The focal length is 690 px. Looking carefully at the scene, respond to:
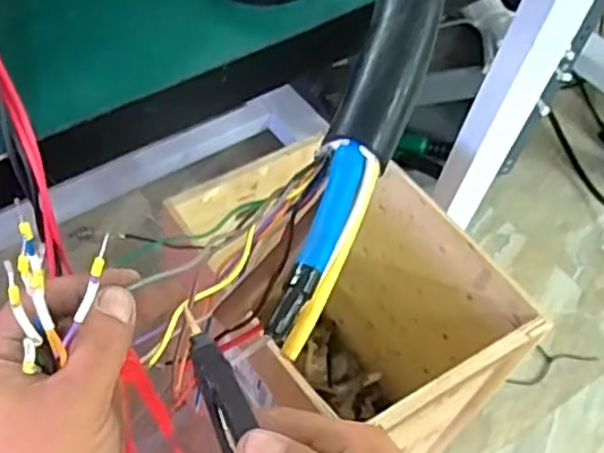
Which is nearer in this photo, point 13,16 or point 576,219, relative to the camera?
point 13,16

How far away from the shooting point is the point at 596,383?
1.326 metres

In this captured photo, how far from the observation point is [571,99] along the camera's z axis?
6.229 feet

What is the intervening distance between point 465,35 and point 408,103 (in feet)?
3.525

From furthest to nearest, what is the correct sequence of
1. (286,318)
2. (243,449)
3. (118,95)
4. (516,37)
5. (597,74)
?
(597,74) → (516,37) → (118,95) → (286,318) → (243,449)

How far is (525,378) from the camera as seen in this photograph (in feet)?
4.268

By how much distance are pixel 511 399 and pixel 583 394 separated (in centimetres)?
13.8

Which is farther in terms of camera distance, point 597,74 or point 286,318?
point 597,74

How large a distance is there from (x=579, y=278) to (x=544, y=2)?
2.706 ft

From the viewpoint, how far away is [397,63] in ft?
1.373

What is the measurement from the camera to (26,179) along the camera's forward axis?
0.358m

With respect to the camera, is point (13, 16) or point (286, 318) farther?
point (13, 16)

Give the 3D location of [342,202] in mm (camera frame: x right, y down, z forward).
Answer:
(21, -12, 385)

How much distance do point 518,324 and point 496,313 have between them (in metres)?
0.033

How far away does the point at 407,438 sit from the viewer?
2.996 feet

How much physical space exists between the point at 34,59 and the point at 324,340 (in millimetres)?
834

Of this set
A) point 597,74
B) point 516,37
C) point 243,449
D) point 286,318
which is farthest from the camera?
point 597,74

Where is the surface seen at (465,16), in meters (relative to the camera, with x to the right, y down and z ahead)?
(0.304, -0.396, 1.439)

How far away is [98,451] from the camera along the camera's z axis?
0.255 metres

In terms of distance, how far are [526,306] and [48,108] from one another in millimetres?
597

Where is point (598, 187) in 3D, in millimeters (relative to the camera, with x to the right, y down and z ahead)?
(661, -79, 1687)

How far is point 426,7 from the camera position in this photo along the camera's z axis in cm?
44.0

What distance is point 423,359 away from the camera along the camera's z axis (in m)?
1.018
